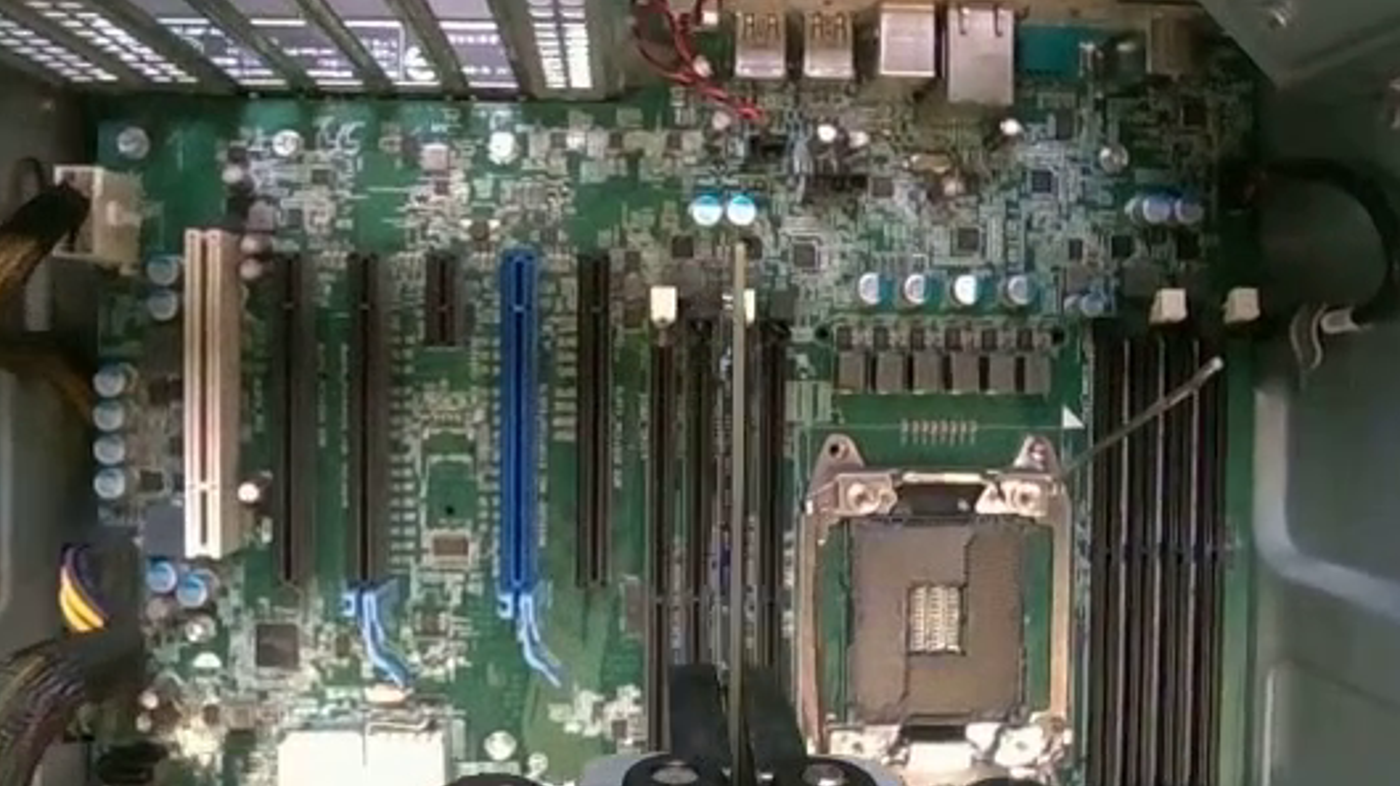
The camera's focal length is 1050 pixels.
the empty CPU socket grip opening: 46 millimetres.
